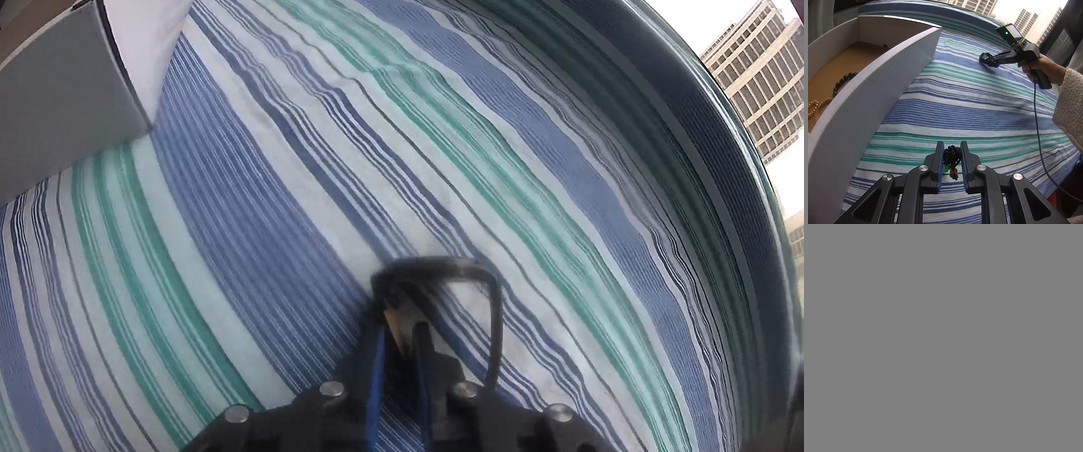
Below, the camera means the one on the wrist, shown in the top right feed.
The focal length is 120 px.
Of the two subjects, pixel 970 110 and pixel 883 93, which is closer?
pixel 883 93

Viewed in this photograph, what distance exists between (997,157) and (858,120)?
0.22 m

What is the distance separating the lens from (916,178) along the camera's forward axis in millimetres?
64

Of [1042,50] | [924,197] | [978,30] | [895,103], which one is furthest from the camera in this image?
[1042,50]

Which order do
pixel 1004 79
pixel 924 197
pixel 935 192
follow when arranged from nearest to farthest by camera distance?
1. pixel 935 192
2. pixel 924 197
3. pixel 1004 79

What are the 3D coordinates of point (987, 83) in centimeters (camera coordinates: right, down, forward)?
(11.4, -8.0, 30.8)

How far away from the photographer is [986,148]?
0.19m

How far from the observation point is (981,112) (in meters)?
0.24

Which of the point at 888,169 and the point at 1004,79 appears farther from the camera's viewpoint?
the point at 1004,79

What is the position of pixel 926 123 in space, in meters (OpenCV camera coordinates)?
(-0.030, 0.019, 0.191)

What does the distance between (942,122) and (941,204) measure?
0.429ft

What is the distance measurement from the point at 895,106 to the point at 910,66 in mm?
72

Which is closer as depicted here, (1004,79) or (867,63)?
(867,63)

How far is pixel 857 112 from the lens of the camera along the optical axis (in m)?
0.10

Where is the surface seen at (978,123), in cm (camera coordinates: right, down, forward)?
(6.2, 2.2, 22.0)

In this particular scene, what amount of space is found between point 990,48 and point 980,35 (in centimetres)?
11.9

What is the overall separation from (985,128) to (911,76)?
0.567 feet

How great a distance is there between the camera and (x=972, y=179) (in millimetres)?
66

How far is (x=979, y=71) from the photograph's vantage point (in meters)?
0.33

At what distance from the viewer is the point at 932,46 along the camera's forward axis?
9.50 inches

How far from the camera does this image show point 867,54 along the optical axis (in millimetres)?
250

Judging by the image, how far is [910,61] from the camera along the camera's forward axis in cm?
17.7
